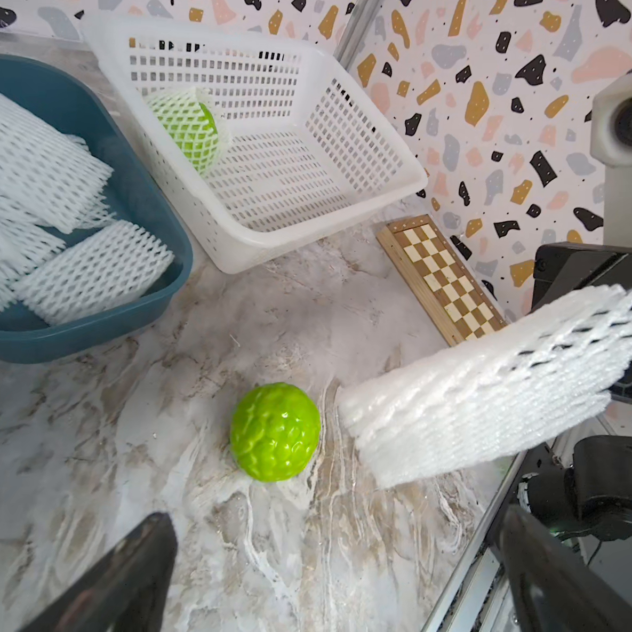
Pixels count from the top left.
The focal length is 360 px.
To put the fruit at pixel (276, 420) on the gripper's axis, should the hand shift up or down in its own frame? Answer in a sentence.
In the end effector's frame, the vertical direction toward the fruit at pixel (276, 420) is down.

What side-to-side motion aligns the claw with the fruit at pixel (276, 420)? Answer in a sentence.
The left/right displacement of the fruit at pixel (276, 420) relative to the tool tip is 4.8 centimeters left.

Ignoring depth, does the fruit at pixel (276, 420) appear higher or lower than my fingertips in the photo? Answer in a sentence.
The fruit at pixel (276, 420) is higher in the photo.

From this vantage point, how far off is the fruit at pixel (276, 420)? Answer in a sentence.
From where the picture was taken, the fruit at pixel (276, 420) is about 27.2 centimeters away.

